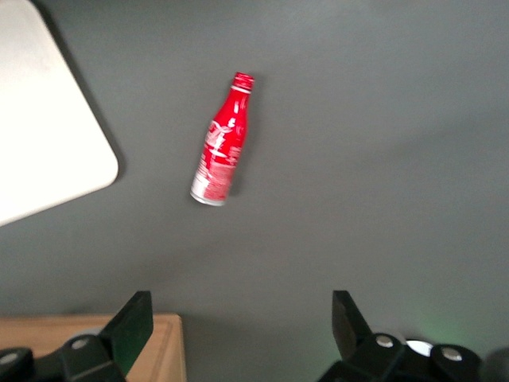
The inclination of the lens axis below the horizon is 71°.
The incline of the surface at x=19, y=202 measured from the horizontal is 0°.
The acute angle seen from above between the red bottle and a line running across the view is 71°.
